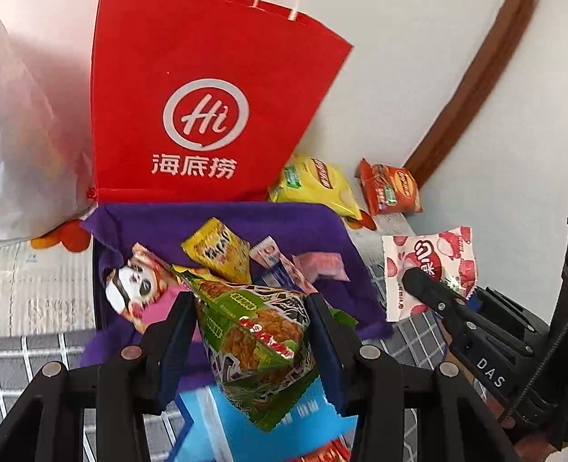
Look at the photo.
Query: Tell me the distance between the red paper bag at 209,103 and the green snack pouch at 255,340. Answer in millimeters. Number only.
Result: 222
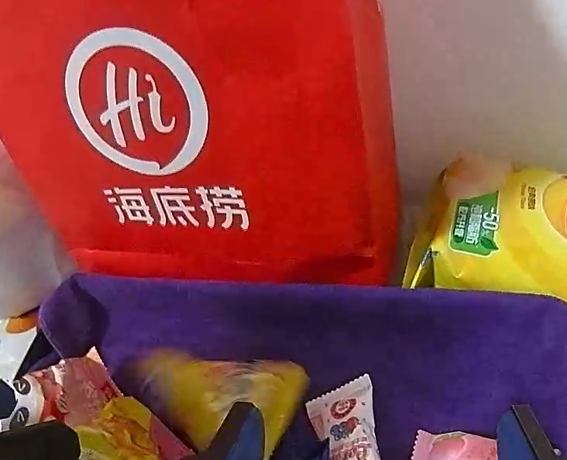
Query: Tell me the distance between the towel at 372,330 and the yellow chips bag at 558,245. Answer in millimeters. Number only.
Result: 119
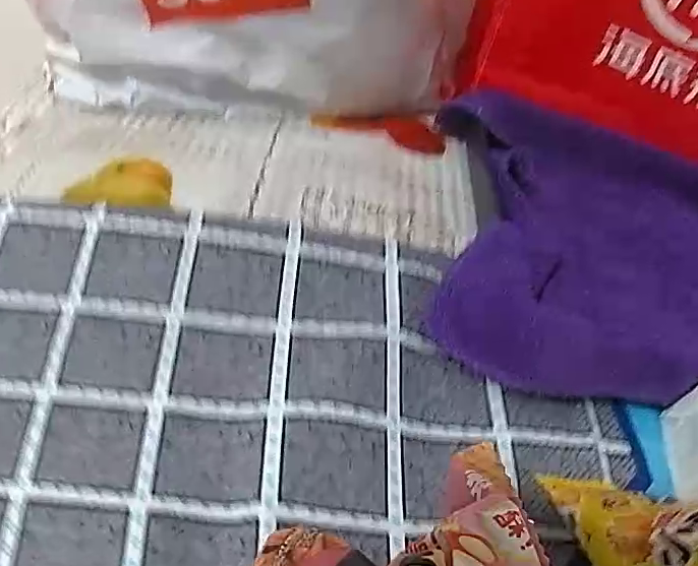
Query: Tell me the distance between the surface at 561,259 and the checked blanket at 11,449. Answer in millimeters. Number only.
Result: 260
